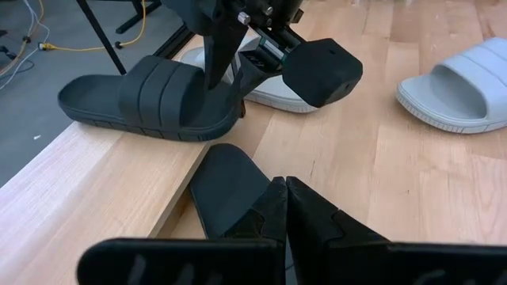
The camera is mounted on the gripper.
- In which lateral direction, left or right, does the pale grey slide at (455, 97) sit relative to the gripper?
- Right
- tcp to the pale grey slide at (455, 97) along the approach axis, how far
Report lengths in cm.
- Around 22.1 cm
